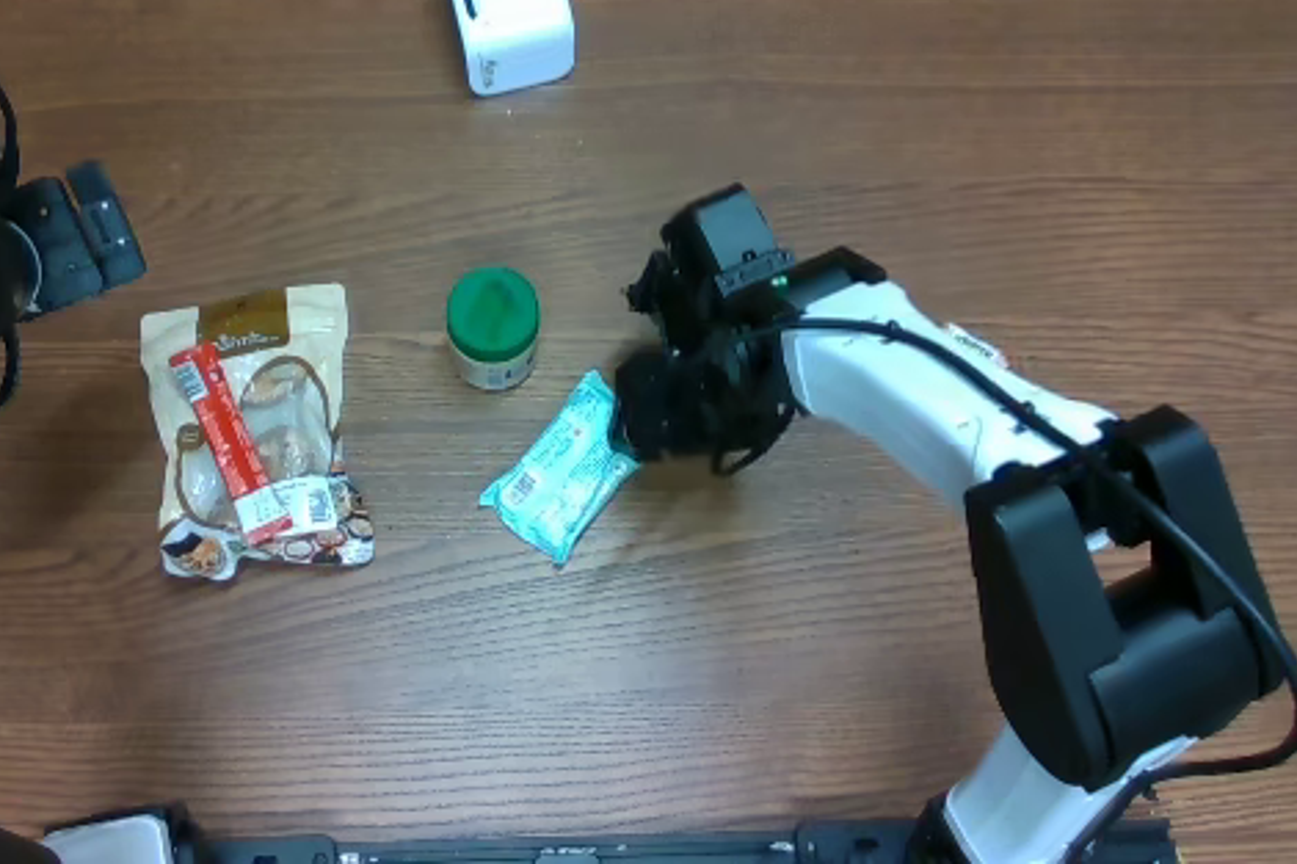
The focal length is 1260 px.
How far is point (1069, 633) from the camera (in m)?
0.464
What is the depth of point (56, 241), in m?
0.670
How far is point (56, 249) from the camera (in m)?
0.671
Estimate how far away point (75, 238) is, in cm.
67.2
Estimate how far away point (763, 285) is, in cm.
66.7
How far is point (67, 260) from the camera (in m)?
0.673
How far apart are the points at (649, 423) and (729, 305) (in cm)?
13.7
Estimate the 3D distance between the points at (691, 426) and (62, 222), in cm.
40.0
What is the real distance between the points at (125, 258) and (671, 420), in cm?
35.1
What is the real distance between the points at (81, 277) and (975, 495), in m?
0.462
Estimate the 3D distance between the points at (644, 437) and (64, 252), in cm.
36.8
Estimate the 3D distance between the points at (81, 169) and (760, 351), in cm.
38.2
